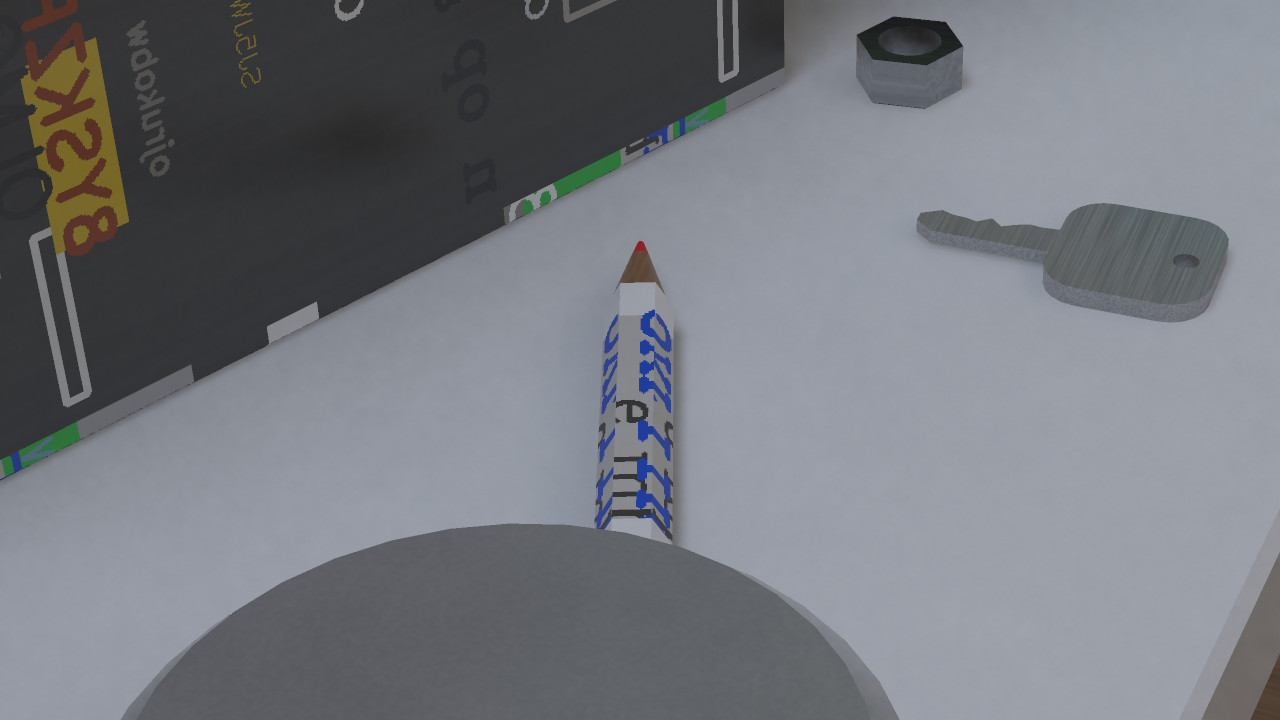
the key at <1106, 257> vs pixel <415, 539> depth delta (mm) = 100
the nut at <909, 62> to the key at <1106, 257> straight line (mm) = 60
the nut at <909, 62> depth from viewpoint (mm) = 427
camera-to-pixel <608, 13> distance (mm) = 401
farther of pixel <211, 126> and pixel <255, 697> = pixel <211, 126>
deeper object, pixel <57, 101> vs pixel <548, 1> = pixel <548, 1>
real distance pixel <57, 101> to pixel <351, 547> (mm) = 71
